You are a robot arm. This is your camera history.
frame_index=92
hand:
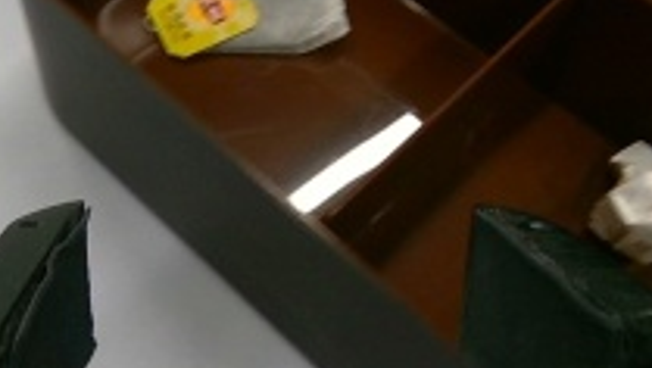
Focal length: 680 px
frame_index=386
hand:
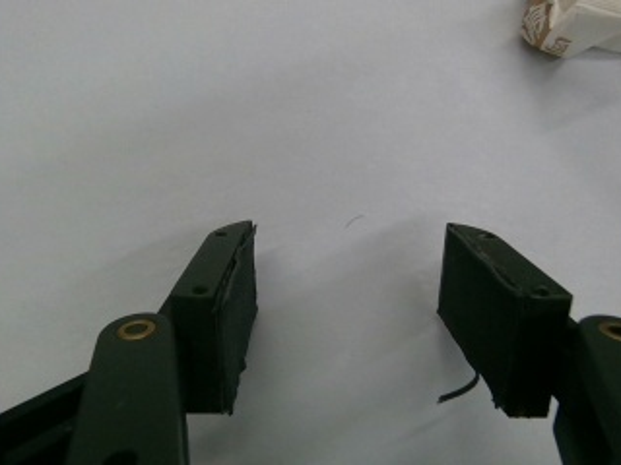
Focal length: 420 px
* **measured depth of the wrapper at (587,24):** 131 millimetres
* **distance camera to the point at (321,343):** 109 millimetres
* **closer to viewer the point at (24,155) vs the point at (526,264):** the point at (526,264)
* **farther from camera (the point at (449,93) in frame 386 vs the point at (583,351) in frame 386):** the point at (449,93) in frame 386
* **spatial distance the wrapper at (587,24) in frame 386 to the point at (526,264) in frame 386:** 102 millimetres
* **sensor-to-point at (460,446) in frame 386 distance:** 93 millimetres
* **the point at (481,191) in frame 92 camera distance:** 218 millimetres
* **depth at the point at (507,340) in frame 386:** 70 millimetres
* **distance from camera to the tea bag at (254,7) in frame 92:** 227 millimetres
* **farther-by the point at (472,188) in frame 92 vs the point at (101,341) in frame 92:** 45 millimetres
